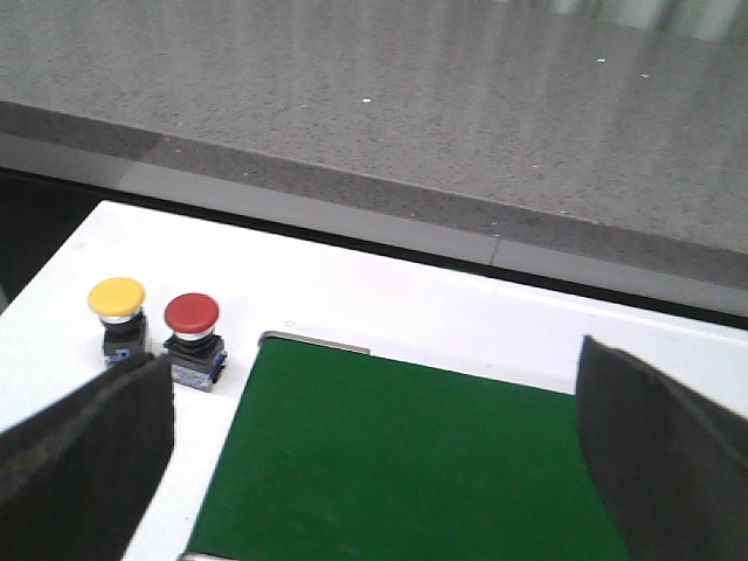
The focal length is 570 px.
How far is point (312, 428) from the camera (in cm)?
36.6
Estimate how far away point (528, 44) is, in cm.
87.7
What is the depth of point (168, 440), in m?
0.104
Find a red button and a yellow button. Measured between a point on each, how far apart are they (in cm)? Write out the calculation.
Red button: at (191, 312), depth ≈ 41.8 cm
Yellow button: at (115, 297), depth ≈ 41.9 cm
Offset in the image plane ≈ 5.6 cm
Depth offset = 41.9 - 41.8 = 0.1 cm
Total distance = sqrt(offset in the image plane^2 + depth offset^2) = sqrt(5.6^2 + 0.1^2) = 5.6 cm
